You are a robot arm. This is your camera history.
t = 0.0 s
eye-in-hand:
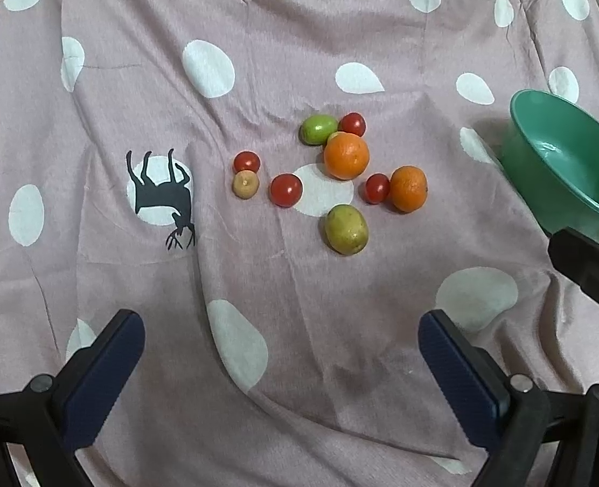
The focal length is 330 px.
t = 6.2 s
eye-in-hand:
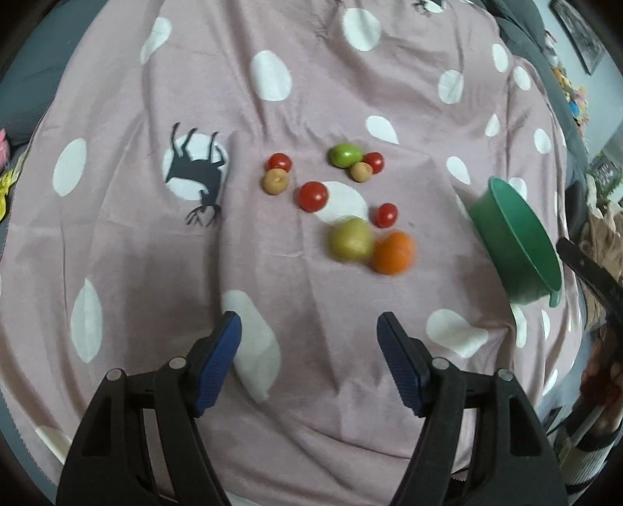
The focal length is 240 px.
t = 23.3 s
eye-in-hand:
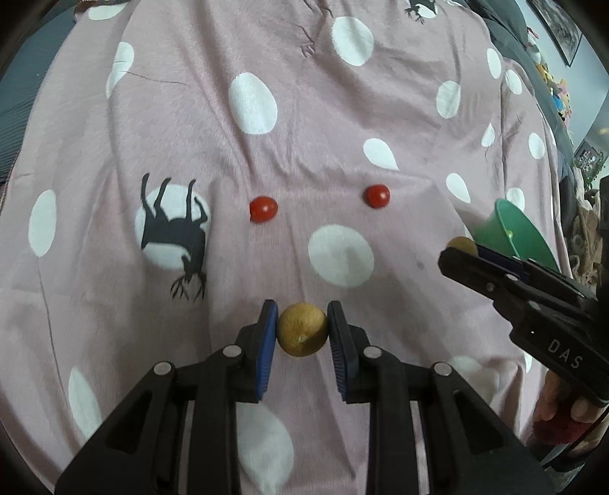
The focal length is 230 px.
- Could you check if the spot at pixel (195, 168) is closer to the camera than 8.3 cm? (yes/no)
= No
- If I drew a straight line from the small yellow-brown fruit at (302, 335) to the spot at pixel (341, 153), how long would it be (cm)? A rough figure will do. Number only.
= 23
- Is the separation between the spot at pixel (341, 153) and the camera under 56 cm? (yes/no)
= Yes
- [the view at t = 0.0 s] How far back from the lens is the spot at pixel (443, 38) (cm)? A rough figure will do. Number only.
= 40
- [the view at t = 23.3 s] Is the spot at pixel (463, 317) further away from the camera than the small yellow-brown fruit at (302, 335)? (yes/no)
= Yes
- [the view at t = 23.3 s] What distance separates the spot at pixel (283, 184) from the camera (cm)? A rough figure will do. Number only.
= 24
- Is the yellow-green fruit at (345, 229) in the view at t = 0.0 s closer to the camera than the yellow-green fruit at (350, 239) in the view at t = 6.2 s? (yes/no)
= No
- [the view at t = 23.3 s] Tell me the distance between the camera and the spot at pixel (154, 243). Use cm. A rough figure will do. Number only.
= 16
